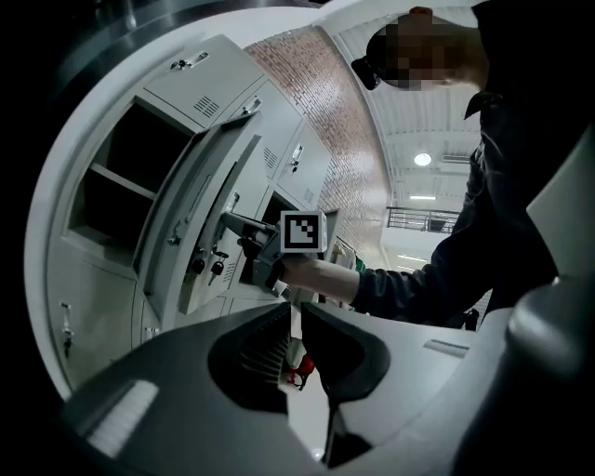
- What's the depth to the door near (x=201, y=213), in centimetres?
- Approx. 18.1 centimetres.
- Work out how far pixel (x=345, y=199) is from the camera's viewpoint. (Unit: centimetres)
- Approx. 208.7 centimetres.
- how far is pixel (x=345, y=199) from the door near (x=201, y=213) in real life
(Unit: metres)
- Approx. 2.171 metres.
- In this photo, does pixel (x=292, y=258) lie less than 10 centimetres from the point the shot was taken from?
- No.
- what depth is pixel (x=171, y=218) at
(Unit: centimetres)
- Approx. 20.7 centimetres.
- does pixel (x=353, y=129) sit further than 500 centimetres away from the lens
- No.
